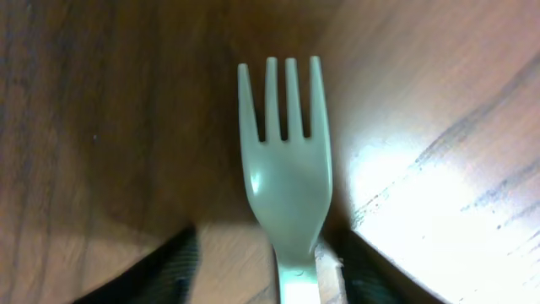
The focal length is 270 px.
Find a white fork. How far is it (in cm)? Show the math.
Position in the image: (288, 165)
Edges: (245, 183), (331, 177)
Apparent size = sqrt((331 - 245)^2 + (183 - 177)^2) = 86 px
Actual size: about 2.5 cm
Depth = focal length * actual size / apparent size = 270 * 2.5 / 86 = 7.8 cm
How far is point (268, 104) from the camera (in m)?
0.07
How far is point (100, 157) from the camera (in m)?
0.08
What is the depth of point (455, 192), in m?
0.09
